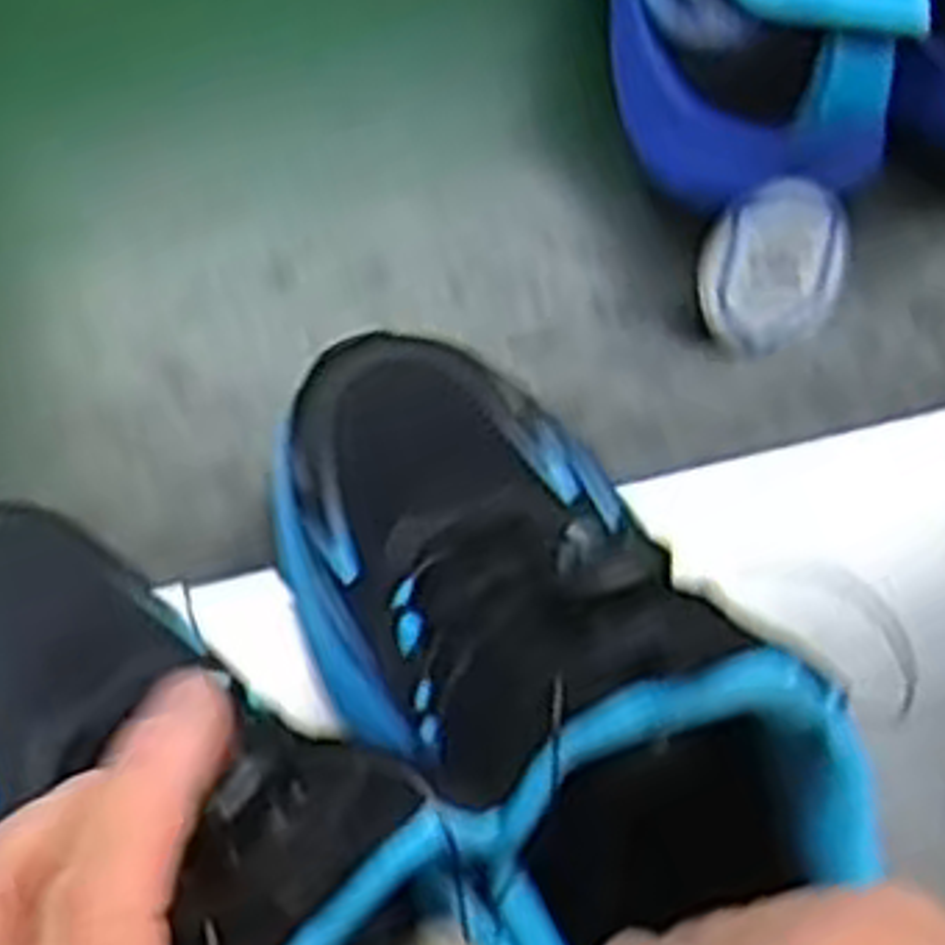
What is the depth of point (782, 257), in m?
0.482
